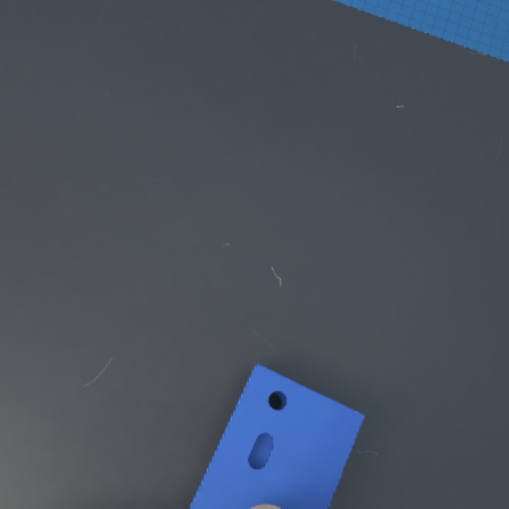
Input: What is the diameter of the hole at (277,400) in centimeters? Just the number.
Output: 0.8
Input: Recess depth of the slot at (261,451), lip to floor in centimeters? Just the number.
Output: 0.5
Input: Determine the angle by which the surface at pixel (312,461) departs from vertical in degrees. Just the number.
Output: 90
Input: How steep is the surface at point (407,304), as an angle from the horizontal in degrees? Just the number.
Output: 0
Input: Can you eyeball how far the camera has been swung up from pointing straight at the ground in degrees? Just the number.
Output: 17
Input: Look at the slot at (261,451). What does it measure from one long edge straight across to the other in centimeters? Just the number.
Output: 0.7
